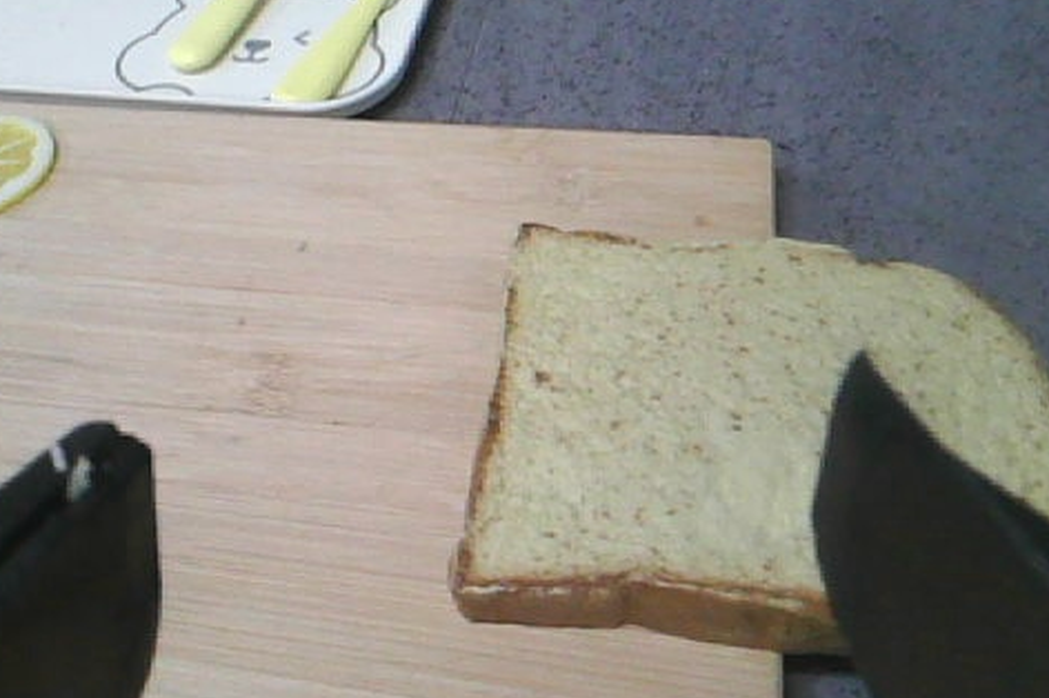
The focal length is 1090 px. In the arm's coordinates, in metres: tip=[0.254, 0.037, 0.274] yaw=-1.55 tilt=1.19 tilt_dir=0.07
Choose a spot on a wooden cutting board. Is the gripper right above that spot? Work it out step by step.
Wooden cutting board: pixel (270, 294)
Spot straight below the gripper: below the image
Error right in the image ≈ -0.082 m
Error up in the image ≈ 0.166 m
Image right, in the arm's axes = (cos(yaw), sin(yaw)) = (cos(-1.55), sin(-1.55)) = (0.021, -1.000)
Image up, in the arm's axes = (-sin(yaw), cos(yaw)) = (1.000, 0.021)
Move = error right × image right + error up × image up = -0.082 × (0.021, -1.000) + 0.166 × (1.000, 0.021) = (0.164, 0.085) m
Goal = tip + move = (0.254, 0.037) + (0.164, 0.085) = (0.418, 0.122) m
Distance to move = √(0.164² + 0.085²) = 0.185 m
Lined up (within 0.02 m)? 0.185 ≥ 0.02, so no
